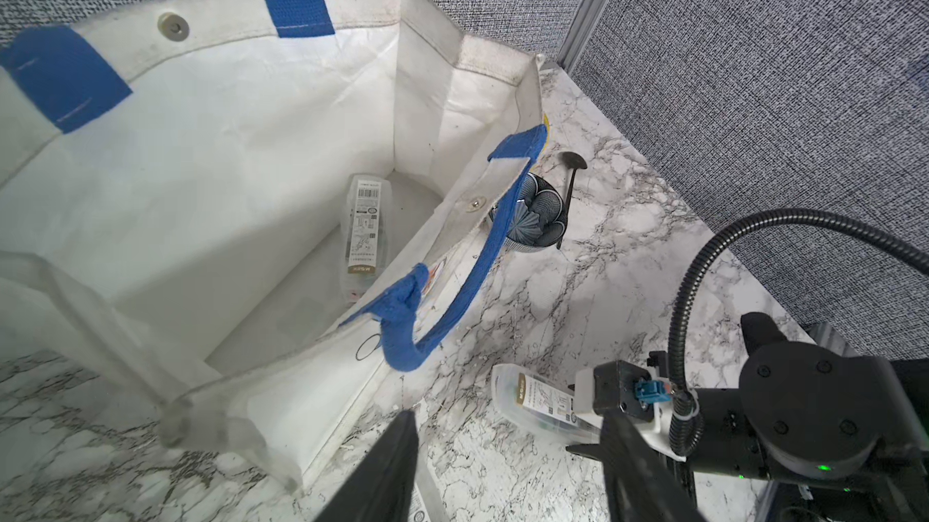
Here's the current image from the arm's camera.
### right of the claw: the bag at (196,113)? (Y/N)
N

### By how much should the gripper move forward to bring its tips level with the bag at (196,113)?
about 18.1cm

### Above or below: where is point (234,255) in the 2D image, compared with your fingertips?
above

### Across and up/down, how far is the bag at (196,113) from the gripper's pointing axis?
20.9cm to the left / 4.8cm up

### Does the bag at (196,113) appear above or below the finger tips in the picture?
above

